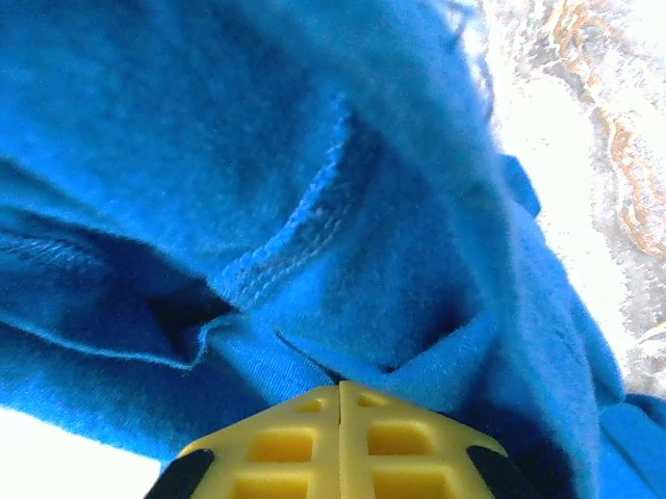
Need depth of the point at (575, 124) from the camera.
0.248 metres from the camera.
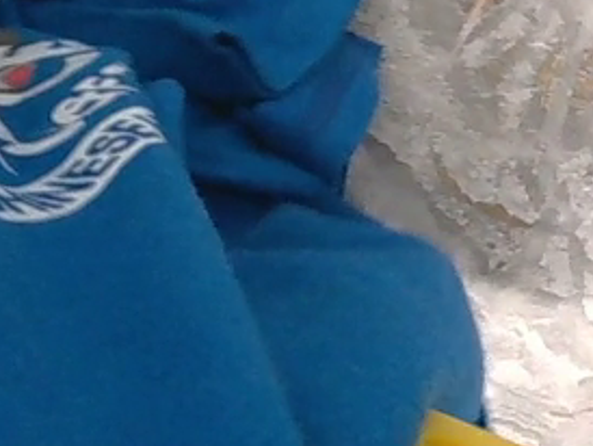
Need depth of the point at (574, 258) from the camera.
0.277 metres from the camera.
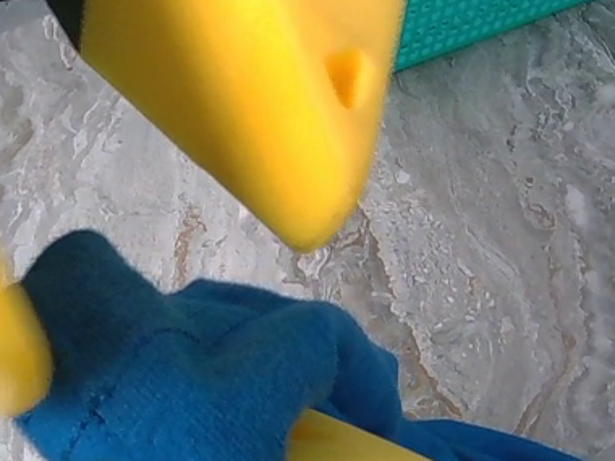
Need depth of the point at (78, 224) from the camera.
0.457 metres from the camera.
